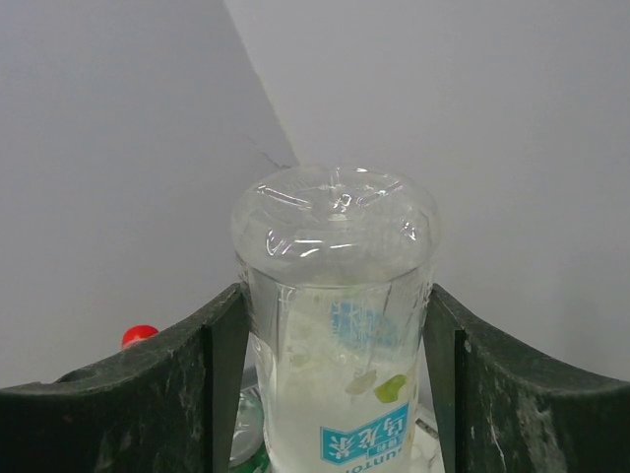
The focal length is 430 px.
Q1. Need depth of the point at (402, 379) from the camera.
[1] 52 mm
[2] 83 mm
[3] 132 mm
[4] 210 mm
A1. 3

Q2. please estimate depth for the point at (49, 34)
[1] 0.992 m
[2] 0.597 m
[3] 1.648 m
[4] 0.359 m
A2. 4

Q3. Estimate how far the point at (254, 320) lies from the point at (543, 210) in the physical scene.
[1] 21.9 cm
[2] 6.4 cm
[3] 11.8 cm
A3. 1

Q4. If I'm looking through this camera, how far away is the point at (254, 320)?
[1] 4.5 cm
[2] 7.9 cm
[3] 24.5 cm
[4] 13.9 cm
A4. 4

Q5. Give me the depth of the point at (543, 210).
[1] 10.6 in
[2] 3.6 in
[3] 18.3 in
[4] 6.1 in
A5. 1

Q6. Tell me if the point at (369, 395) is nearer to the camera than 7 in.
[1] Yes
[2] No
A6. 1

